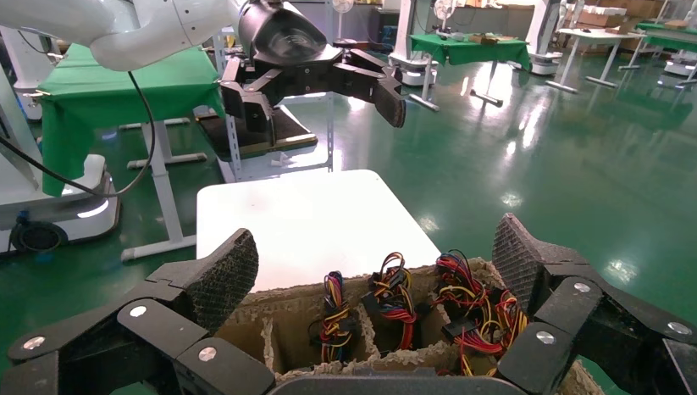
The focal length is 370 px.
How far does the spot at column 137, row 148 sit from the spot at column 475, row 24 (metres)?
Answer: 5.78 m
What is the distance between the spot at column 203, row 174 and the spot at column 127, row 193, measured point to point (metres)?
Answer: 0.46 m
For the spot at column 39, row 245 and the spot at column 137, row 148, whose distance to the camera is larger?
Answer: The spot at column 137, row 148
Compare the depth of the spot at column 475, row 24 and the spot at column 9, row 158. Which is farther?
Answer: The spot at column 475, row 24
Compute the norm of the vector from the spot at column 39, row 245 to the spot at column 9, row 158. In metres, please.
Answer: 0.43 m
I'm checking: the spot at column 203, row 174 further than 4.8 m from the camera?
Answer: No
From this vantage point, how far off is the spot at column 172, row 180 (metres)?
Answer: 2.41 m
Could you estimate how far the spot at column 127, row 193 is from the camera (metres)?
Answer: 2.25 m
